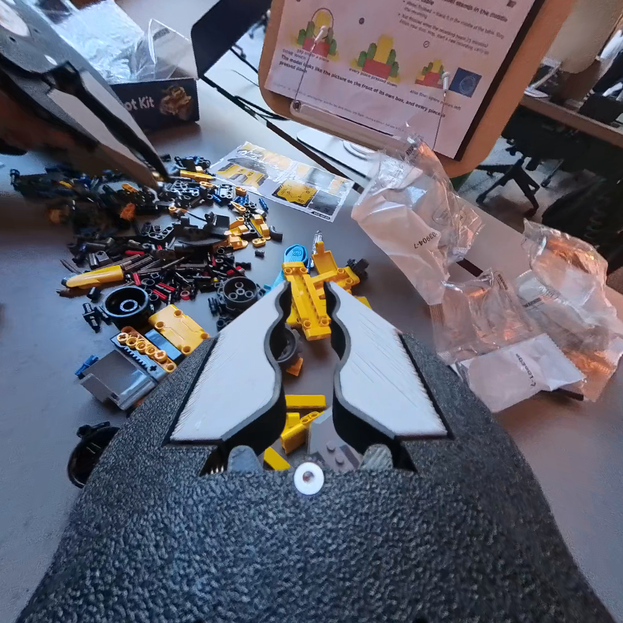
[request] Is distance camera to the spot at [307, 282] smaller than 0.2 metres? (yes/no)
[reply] No.
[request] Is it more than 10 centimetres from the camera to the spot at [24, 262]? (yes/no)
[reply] Yes.
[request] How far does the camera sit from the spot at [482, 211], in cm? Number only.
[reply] 44.2
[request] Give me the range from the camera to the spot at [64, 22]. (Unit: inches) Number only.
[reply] 13.3
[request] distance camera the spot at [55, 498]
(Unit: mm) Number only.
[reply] 144
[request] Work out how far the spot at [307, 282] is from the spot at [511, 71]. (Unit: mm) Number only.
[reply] 366
